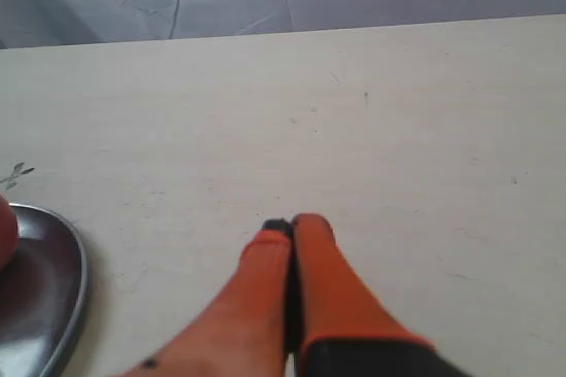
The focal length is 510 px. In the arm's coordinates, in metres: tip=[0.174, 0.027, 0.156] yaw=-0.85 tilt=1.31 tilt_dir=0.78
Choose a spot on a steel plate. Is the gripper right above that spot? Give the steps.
Steel plate: at (63, 277)
Where the gripper would land: below the picture
Offset right in the picture ≈ -0.200 m
Offset up in the picture ≈ 0.156 m
Picture right, in the arm's axes = (cos(yaw), sin(yaw)) = (cos(-0.85), sin(-0.85)) = (0.660, -0.751)
Picture up, in the arm's axes = (-sin(yaw), cos(yaw)) = (0.751, 0.660)
Move = offset right * picture right + offset up * picture up = -0.200 * (0.660, -0.751) + 0.156 * (0.751, 0.660) = (-0.015, 0.253) m
New position = tip + move = (0.174, 0.027) + (-0.015, 0.253) = (0.159, 0.280) m
Length of the move = sqrt((-0.015)^2 + 0.253^2) = 0.253 m
Lined up (within 0.02 m)? 0.253 >= 0.02, so no
